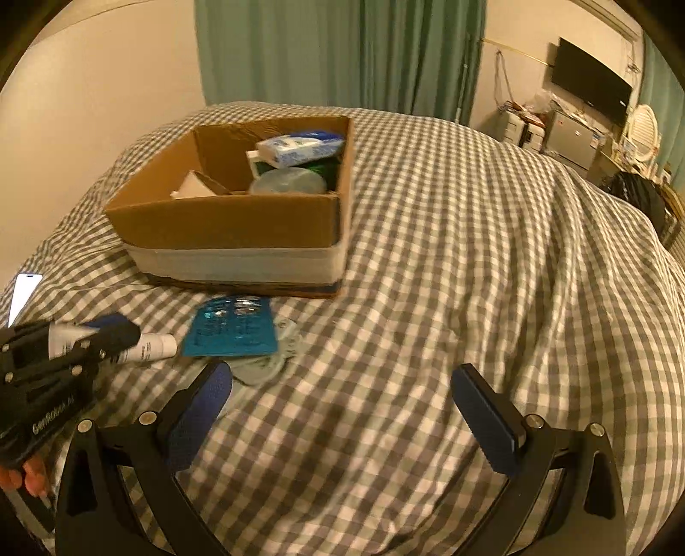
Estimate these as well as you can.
(1) How far into the scene is the surface at column 328, row 317, counting from the camera (m)? Roughly is fine. Number only.
Solution: 0.21
(2) Range to the surface at column 530, row 289 (m)? Roughly is fine. Number only.
Solution: 0.21
(3) I want to know how far the surface at column 551, row 393 is from the camera. Give it in m. Roughly is fine. Number only.
Solution: 0.13
(4) What's the distance from my viewpoint to the surface at column 346, row 374 (m)? Roughly is fine. Number only.
Solution: 0.18
